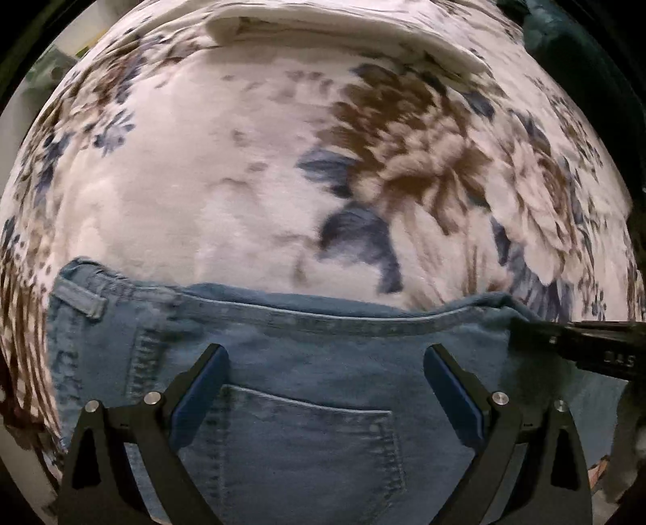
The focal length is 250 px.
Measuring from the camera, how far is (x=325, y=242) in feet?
0.73

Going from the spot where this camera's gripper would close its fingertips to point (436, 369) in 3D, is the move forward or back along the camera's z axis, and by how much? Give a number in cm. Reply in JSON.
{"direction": "back", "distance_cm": 3.1}

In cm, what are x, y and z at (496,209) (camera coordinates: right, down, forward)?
(21.6, -8.2, 25.0)

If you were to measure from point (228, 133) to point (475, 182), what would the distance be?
1.001ft

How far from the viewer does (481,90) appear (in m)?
0.29

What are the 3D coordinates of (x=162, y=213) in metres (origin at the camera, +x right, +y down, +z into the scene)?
(-0.175, -0.066, 0.215)

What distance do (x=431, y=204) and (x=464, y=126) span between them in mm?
163

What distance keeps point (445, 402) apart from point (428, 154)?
27.0 centimetres

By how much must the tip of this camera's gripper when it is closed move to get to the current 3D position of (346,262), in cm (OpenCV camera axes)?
(1.8, -4.6, 9.0)

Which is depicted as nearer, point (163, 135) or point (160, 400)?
point (160, 400)

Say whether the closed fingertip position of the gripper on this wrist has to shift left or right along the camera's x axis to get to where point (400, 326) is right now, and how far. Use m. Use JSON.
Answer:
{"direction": "right", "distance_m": 0.061}

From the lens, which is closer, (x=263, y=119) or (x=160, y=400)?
(x=160, y=400)

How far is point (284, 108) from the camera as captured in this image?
0.785ft

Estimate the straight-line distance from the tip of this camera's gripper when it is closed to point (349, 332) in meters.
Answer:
0.06

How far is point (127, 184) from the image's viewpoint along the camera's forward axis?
0.720 ft

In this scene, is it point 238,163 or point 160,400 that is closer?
point 160,400

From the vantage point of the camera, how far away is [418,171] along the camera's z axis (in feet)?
0.81

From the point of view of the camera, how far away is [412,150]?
251 millimetres

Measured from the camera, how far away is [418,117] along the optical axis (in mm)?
259

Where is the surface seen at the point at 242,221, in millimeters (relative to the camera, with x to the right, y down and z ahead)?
(-81, -51, 223)

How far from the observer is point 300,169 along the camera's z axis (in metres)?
0.23

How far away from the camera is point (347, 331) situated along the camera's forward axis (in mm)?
189

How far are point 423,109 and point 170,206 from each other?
1.109 ft

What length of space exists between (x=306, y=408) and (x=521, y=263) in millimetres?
298

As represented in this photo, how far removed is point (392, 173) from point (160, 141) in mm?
293
